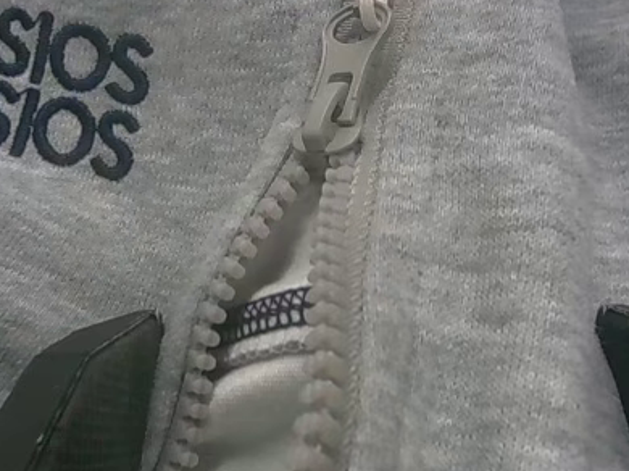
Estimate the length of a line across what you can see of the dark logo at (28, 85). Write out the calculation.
Real span: about 2.7 cm
Endpoints: (11, 155), (47, 11)
Span in pixels = sqrt((47 - 11)^2 + (155 - 11)^2) = 148 px
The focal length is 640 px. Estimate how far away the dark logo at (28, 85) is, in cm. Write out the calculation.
Depth = focal length * real span / span in pixels = 640 * 2.7 / 148 = 11.7 cm
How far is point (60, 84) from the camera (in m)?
0.113
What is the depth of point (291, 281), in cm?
9.5
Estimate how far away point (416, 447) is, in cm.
7.7
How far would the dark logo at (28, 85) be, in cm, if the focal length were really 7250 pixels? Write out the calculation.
Depth = focal length * real span / span in pixels = 7250 * 2.7 / 148 = 132.3 cm
